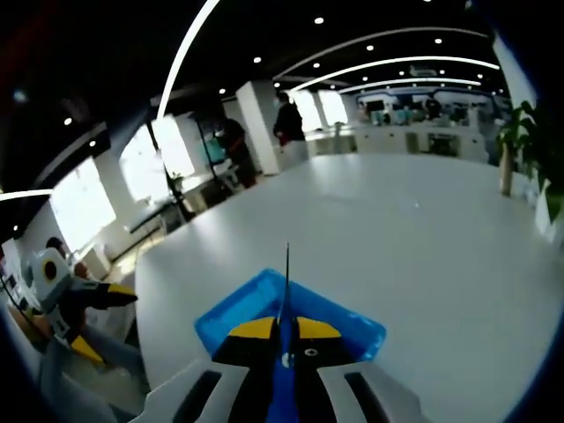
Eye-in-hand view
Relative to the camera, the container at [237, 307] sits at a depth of 8.3 inches.
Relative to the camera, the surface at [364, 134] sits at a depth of 86.1 inches.
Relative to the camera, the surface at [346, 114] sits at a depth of 195.7 inches.
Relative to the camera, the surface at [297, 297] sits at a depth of 8.0 inches.
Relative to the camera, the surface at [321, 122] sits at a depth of 194.0 inches.
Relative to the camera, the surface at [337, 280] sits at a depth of 10.0 inches.
